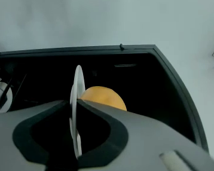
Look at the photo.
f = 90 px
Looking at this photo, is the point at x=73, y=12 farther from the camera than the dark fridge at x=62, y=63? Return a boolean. true
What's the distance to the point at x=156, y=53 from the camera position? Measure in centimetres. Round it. 23 centimetres
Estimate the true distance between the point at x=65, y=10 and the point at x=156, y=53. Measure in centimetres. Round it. 40 centimetres
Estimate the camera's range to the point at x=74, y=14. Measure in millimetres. 313 millimetres
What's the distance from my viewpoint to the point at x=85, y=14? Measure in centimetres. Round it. 33 centimetres
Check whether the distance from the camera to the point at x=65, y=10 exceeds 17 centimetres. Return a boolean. true
